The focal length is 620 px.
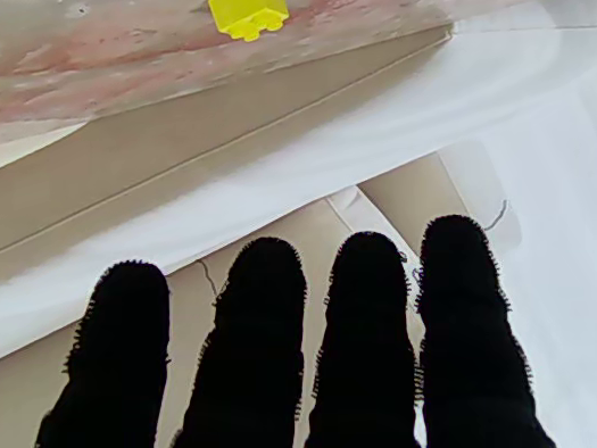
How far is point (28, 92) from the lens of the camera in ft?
1.310

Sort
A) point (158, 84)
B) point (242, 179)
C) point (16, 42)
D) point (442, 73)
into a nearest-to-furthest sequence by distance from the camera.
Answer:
point (16, 42)
point (158, 84)
point (242, 179)
point (442, 73)

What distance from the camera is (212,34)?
398mm

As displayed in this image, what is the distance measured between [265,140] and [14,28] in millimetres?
277

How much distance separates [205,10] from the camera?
0.352 metres

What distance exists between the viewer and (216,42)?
419 mm

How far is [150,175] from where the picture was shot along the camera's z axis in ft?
1.738

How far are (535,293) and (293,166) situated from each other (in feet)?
0.910

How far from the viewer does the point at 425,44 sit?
610mm

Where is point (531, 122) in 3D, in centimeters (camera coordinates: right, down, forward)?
(24.9, -10.9, 63.7)

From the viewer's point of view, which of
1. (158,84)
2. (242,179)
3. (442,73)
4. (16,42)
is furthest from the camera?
(442,73)

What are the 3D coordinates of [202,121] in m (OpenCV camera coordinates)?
(-0.081, -0.090, 0.544)

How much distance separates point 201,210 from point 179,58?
0.144 metres

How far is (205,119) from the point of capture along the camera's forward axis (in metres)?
0.545

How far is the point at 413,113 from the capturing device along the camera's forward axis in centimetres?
60.1

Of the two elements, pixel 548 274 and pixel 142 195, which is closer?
pixel 142 195

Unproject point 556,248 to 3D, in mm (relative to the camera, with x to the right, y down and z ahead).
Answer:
(268, 25, 626)

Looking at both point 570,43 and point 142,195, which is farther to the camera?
point 570,43

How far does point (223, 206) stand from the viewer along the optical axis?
1.757ft

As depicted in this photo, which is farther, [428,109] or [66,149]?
[428,109]

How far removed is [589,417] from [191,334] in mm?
403

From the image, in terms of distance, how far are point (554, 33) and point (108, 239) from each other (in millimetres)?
508

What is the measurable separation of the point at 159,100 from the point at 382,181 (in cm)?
21.8
